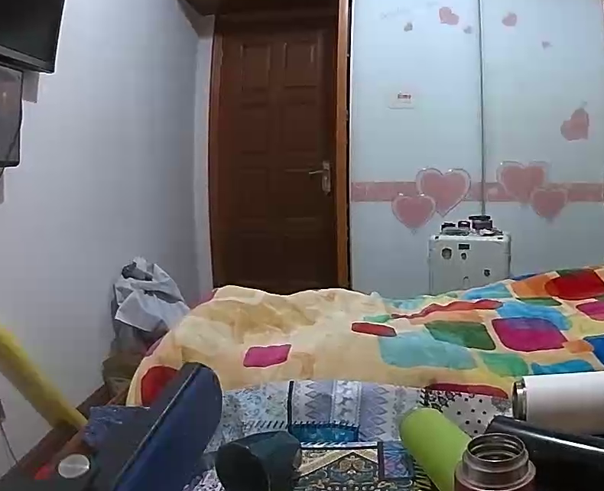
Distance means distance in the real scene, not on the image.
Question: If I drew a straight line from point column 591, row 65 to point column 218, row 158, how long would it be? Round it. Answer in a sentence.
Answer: The real-world distance between point column 591, row 65 and point column 218, row 158 is approximately 2.34 meters.

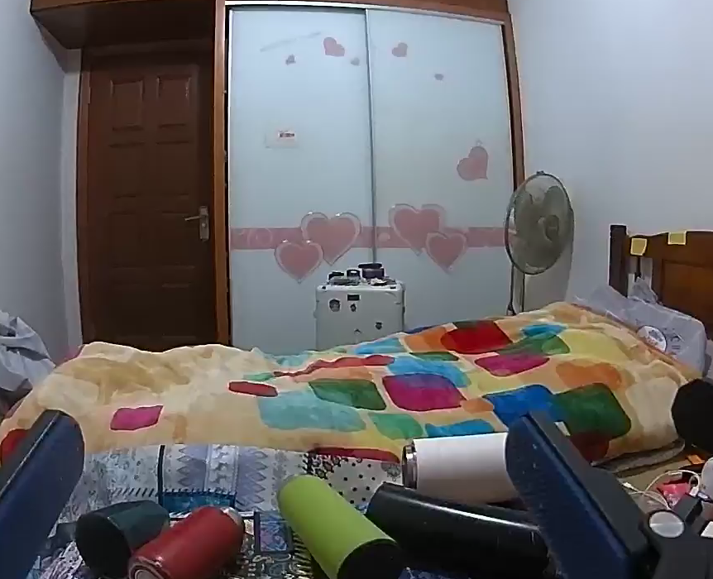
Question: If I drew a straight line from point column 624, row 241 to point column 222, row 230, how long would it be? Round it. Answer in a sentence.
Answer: The real-world distance between point column 624, row 241 and point column 222, row 230 is approximately 1.72 meters.

